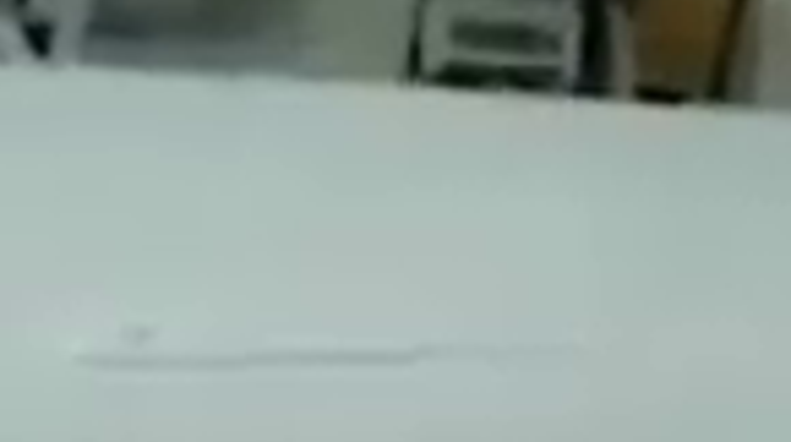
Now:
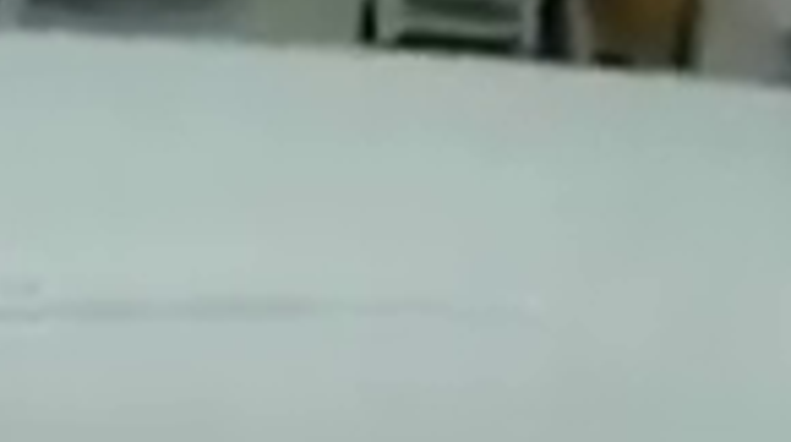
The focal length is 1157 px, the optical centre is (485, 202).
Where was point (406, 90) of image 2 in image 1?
[477, 127]
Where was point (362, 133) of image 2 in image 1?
[446, 173]
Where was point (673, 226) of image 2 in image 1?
[755, 264]
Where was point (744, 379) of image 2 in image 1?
out of view
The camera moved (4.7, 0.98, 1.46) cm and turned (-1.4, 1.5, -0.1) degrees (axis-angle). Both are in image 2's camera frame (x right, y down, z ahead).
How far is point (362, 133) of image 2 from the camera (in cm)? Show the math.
Same point in image 1: (446, 173)
Lens distortion: small
With the camera's turn undone = (446, 173) rotated by (1.4, -1.5, 0.1) degrees = (416, 145)
Disparity in x = 416 - 362 = 54 px
Pixels from centre = 416 - 485 = -69 px
Depth = (focal length * move right - pixels from centre * move ahead) / disparity = (1157 * 4.7 - (-69) * 1.46) / 54 = (5437.9 - (-100.74)) / 54 = 5538.64 / 54 = 102.6 cm
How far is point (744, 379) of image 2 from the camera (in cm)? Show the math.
Same point in image 1: out of view, so can't triangulate
Depth ≈ 69.1 cm
